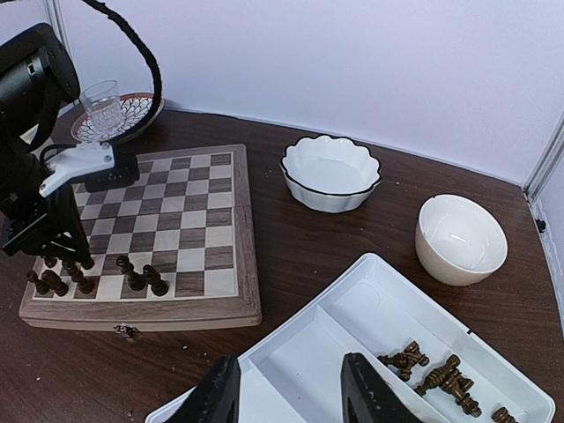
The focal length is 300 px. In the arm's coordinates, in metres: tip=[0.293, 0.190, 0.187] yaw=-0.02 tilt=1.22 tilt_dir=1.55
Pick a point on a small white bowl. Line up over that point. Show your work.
Small white bowl: pixel (461, 242)
Spot straight below the gripper: (288, 420)
Error right in the image ≈ 0.223 m
Error up in the image ≈ 0.187 m
Image right, in the arm's axes = (cos(yaw), sin(yaw)) = (cos(-0.02), sin(-0.02)) = (1.000, -0.020)
Image up, in the arm's axes = (-sin(yaw), cos(yaw)) = (0.020, 1.000)
Move = error right × image right + error up × image up = 0.223 × (1.000, -0.020) + 0.187 × (0.020, 1.000) = (0.227, 0.183) m
Target = tip + move = (0.293, 0.190) + (0.227, 0.183) = (0.520, 0.373) m
Distance to move = √(0.227² + 0.183²) = 0.292 m
Lined up before moving (within 0.02 m)? 0.292 ≥ 0.02, so no
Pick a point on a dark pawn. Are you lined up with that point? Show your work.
Dark pawn: pixel (159, 286)
Spot straight below the gripper: (288, 420)
Error right in the image ≈ -0.125 m
Error up in the image ≈ 0.113 m
Image right, in the arm's axes = (cos(yaw), sin(yaw)) = (cos(-0.02), sin(-0.02)) = (1.000, -0.020)
Image up, in the arm's axes = (-sin(yaw), cos(yaw)) = (0.020, 1.000)
Move = error right × image right + error up × image up = -0.125 × (1.000, -0.020) + 0.113 × (0.020, 1.000) = (-0.123, 0.116) m
Target = tip + move = (0.293, 0.190) + (-0.123, 0.116) = (0.170, 0.306) m
Distance to move = √((-0.123)² + 0.116²) = 0.169 m
Lined up (within 0.02 m)? 0.169 ≥ 0.02, so no
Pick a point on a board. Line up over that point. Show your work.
Board: pixel (182, 220)
Spot straight below the gripper: (288, 420)
Error right in the image ≈ -0.126 m
Error up in the image ≈ 0.212 m
Image right, in the arm's axes = (cos(yaw), sin(yaw)) = (cos(-0.02), sin(-0.02)) = (1.000, -0.020)
Image up, in the arm's axes = (-sin(yaw), cos(yaw)) = (0.020, 1.000)
Move = error right × image right + error up × image up = -0.126 × (1.000, -0.020) + 0.212 × (0.020, 1.000) = (-0.122, 0.215) m
Target = tip + move = (0.293, 0.190) + (-0.122, 0.215) = (0.171, 0.405) m
Distance to move = √((-0.122)² + 0.215²) = 0.247 m
Lined up before moving (within 0.02 m)? 0.247 ≥ 0.02, so no
